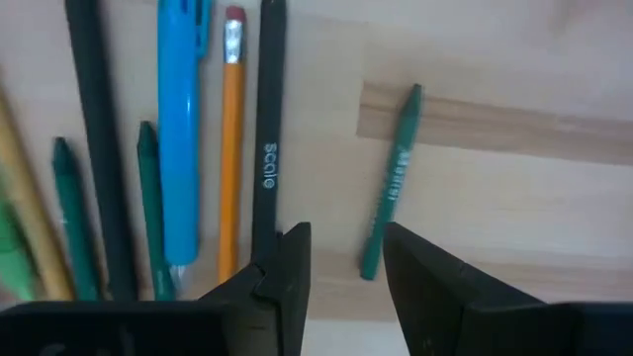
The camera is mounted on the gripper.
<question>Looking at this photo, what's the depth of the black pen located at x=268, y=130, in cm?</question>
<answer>12.7</answer>
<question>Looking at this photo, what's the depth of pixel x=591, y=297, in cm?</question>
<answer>16.7</answer>
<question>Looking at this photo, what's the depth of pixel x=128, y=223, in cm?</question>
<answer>13.7</answer>
